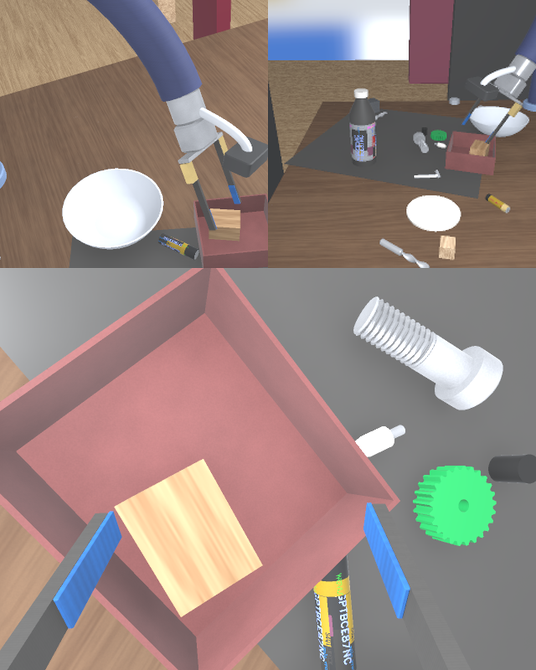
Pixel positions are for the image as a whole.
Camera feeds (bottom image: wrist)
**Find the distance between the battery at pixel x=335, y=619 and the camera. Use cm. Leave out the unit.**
16.4

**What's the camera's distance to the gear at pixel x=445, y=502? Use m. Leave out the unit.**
0.184

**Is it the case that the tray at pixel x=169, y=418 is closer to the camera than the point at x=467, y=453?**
Yes.

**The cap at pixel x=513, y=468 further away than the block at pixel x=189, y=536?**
Yes.

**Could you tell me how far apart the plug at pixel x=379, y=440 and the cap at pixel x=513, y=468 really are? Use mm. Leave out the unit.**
83

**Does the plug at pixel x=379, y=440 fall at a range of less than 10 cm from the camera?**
No.

